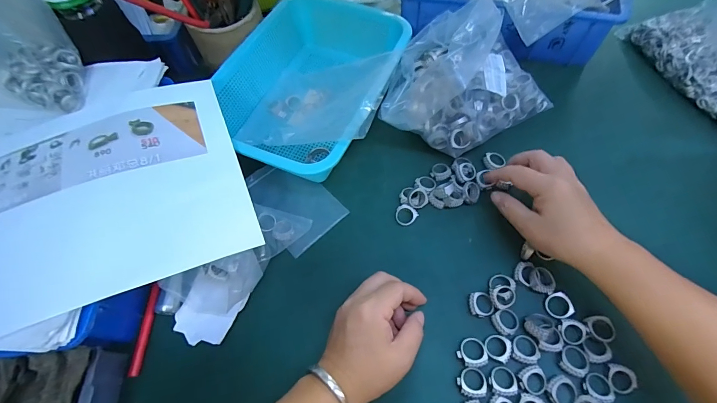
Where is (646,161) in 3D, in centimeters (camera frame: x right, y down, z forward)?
(35.2, -4.9, 42.1)

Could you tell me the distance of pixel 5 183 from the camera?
0.320 m

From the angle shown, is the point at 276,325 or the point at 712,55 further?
the point at 712,55

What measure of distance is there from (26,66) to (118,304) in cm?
27.2

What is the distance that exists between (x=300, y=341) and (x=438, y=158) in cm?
25.9

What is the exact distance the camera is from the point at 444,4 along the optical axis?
0.452 metres

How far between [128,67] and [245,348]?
12.98 inches

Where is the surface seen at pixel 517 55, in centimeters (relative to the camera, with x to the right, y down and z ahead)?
(22.9, -21.0, 49.3)

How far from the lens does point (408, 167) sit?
0.422m

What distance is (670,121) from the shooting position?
0.435m

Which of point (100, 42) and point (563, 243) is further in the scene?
point (100, 42)

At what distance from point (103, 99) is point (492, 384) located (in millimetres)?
474

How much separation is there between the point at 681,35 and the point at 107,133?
2.326 ft

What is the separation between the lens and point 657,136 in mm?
429

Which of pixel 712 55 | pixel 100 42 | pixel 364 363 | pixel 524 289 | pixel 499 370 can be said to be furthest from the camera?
pixel 712 55

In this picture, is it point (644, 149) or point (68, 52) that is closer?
point (68, 52)

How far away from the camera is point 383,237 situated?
387mm

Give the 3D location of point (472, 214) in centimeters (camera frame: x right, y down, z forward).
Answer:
(12.9, 1.4, 39.3)

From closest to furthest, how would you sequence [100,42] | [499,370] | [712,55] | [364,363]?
1. [364,363]
2. [499,370]
3. [100,42]
4. [712,55]

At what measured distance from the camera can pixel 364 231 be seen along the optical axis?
39.3cm

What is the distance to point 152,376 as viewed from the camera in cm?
33.5

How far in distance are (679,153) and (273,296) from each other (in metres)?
0.507

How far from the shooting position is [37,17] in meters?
0.349
